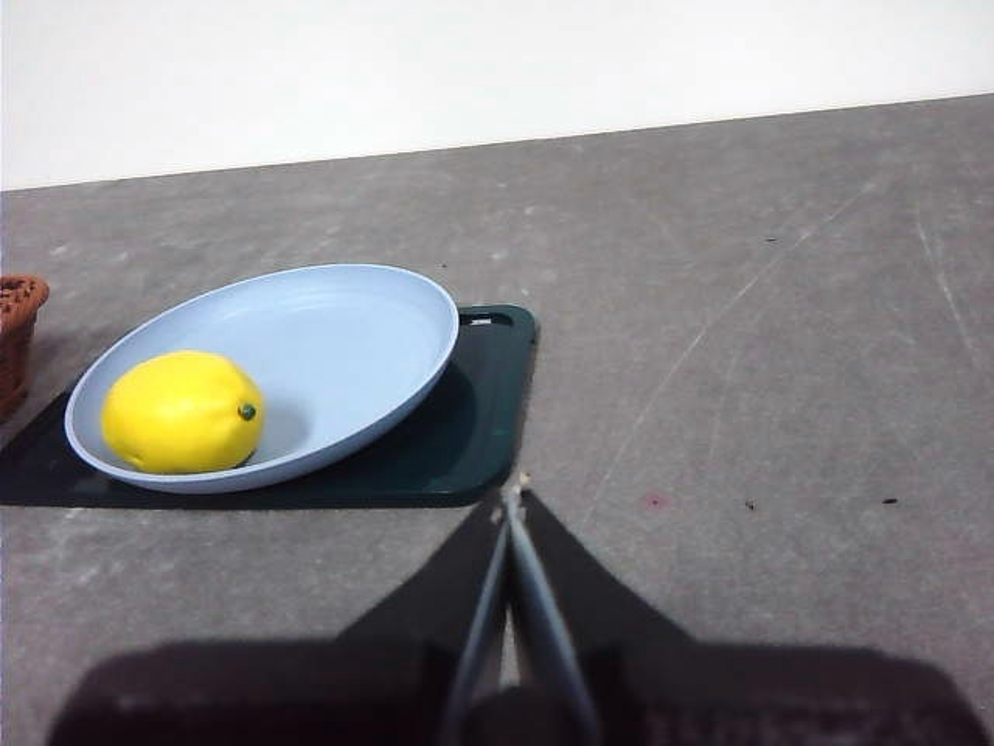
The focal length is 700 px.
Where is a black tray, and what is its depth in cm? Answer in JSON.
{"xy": [451, 451], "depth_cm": 32.6}
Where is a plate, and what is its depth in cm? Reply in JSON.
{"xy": [344, 345], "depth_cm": 40.5}
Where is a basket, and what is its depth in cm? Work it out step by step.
Pixel: (22, 291)
Endpoints: (24, 275), (24, 398)
Apparent span = 398 - 275 = 123 px
Physical span: about 7.2 cm
Distance from the camera = focal length * physical span / apparent span = 700 * 7.2 / 123 = 41.0 cm
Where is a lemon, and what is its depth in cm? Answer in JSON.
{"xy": [184, 412], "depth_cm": 29.5}
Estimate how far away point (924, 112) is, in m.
0.647
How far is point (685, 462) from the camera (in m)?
0.308
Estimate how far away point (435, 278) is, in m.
0.486
